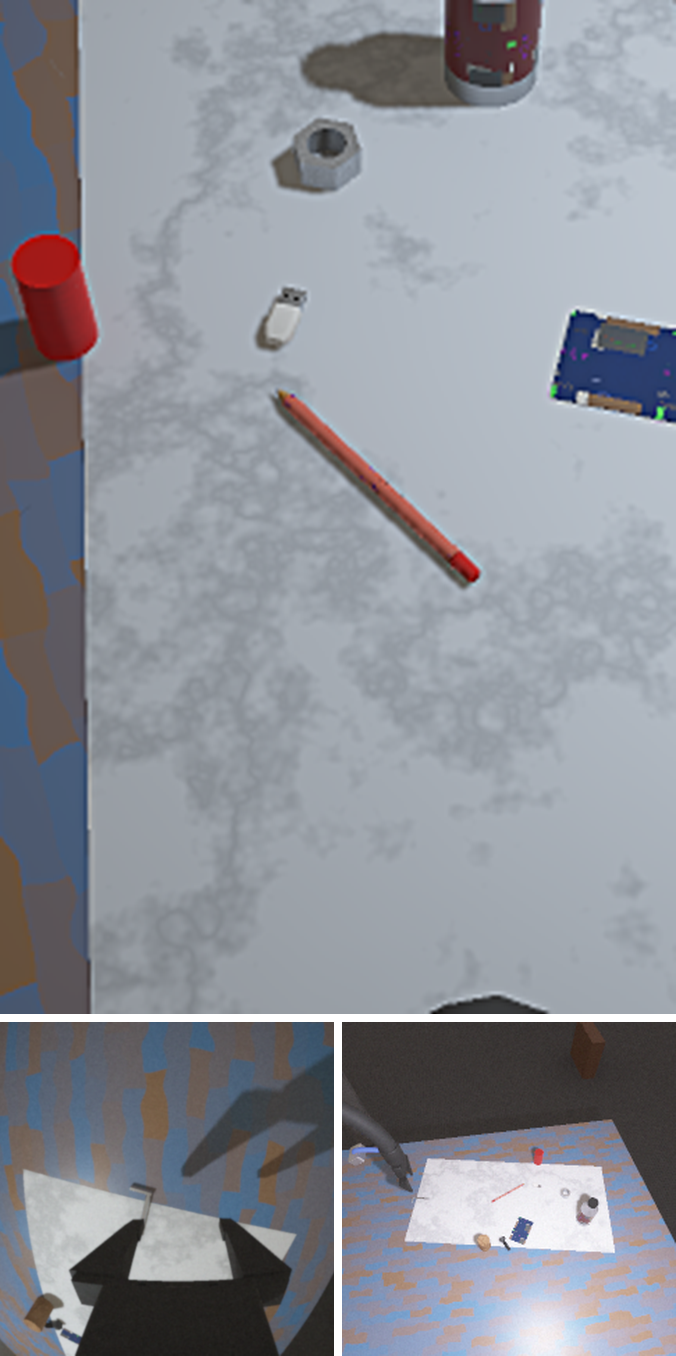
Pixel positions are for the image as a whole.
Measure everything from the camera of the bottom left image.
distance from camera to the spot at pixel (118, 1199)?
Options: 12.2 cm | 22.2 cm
22.2 cm
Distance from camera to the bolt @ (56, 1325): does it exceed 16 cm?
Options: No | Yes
Yes
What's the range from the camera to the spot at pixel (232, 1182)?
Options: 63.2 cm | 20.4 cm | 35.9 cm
20.4 cm
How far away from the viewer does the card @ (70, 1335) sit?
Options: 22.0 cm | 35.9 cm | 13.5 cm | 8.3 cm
35.9 cm
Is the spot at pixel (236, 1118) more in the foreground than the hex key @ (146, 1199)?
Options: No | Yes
Yes
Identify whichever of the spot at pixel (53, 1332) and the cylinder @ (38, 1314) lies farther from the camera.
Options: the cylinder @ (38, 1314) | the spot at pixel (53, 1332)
the spot at pixel (53, 1332)
